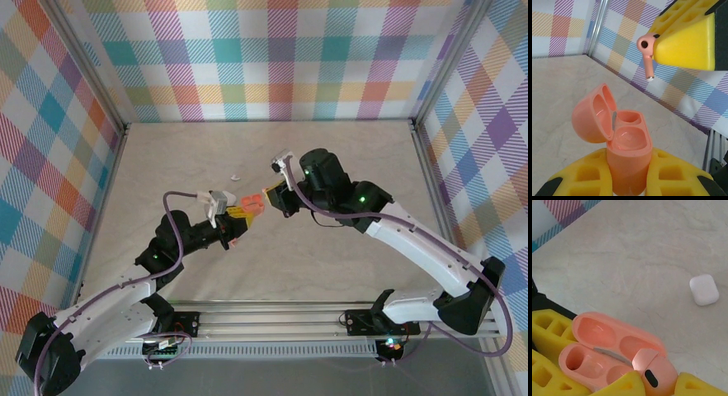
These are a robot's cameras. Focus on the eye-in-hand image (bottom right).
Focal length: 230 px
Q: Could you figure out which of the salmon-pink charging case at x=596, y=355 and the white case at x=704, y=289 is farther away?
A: the white case
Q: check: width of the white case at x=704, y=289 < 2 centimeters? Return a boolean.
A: false
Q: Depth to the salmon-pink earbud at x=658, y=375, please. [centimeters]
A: about 8.5 centimeters
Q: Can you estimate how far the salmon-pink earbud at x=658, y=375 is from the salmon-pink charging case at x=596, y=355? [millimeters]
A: about 69 millimeters
